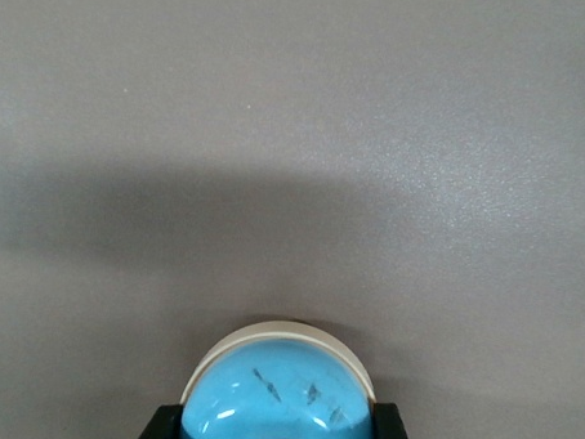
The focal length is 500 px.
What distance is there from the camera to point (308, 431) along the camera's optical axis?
12.5cm

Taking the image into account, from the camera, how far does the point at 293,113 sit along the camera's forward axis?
0.166 metres

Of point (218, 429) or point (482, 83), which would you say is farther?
point (482, 83)

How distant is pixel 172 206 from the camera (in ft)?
0.557

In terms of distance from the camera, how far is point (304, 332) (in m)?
0.151

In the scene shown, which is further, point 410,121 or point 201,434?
point 410,121

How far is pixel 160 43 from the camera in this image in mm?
168

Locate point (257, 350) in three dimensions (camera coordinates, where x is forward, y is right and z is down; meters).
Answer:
(0.139, -0.010, 0.037)

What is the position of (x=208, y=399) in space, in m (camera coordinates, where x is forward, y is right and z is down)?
(0.132, -0.023, 0.048)

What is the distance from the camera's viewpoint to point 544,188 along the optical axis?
0.163 metres

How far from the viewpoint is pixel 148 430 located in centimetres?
13.7

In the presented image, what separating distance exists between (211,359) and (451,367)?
0.082m

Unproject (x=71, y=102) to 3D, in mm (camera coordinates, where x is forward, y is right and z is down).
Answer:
(170, -73, -39)

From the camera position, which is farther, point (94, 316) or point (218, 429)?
point (94, 316)

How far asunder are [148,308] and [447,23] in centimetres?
13.7

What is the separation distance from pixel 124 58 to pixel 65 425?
12.9 cm

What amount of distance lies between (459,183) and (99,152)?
12.0cm

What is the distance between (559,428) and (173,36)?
18.7 centimetres

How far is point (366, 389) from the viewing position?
0.146m

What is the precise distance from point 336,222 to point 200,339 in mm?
62

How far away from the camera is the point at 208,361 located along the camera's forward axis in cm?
14.7
